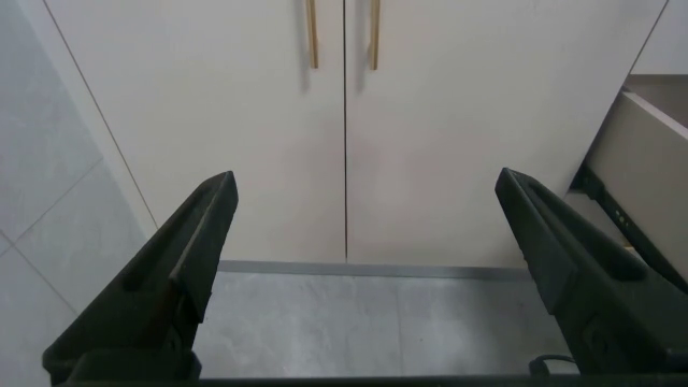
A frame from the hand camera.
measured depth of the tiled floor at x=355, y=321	817 mm
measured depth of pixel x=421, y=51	480 mm
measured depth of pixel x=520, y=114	536 mm
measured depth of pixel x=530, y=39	462 mm
